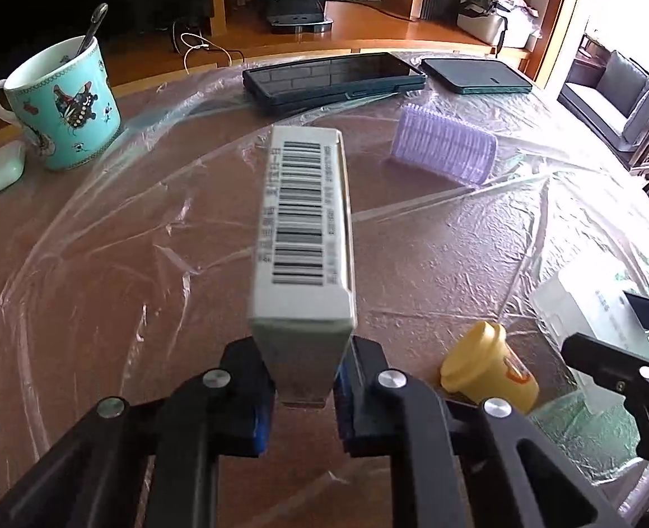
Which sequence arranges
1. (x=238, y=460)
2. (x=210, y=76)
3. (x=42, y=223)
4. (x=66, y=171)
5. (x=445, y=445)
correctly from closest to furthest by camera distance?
(x=445, y=445)
(x=238, y=460)
(x=42, y=223)
(x=66, y=171)
(x=210, y=76)

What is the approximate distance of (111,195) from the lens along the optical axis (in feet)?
0.630

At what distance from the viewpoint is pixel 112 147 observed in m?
0.216

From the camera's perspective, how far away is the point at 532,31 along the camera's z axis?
1102mm

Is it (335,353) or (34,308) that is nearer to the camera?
(335,353)

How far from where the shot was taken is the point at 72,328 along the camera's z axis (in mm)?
144

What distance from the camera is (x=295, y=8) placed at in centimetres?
95.2

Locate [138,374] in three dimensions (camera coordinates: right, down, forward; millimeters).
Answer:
(-85, 53, 138)

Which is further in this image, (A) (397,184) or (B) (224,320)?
(A) (397,184)

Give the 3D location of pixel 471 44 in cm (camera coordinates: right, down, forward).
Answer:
(63.4, -89.2, 112.7)

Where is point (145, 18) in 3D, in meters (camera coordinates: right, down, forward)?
(-0.605, -0.830, 0.841)

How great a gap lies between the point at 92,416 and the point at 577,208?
0.317 metres

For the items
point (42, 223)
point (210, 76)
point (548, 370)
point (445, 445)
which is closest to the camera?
point (445, 445)

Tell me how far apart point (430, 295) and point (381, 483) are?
0.318 feet

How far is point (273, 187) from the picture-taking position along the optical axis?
64mm

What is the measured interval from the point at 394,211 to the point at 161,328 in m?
0.146

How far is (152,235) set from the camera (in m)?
0.180

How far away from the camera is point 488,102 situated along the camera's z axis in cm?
29.7

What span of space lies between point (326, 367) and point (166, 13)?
1282 millimetres

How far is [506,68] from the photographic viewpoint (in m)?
0.347

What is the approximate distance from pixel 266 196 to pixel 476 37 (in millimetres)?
1632

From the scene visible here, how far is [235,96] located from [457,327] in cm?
24.0

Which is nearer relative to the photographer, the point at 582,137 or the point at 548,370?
the point at 548,370
